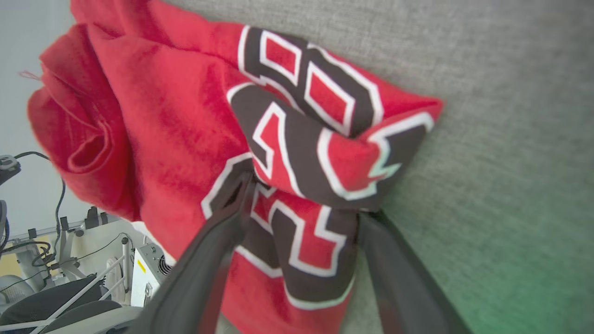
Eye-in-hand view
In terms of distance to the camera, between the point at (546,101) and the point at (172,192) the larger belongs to the point at (172,192).
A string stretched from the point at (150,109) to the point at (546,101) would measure 16 cm.
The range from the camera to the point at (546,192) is 5 cm.
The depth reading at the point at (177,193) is 12 cm.
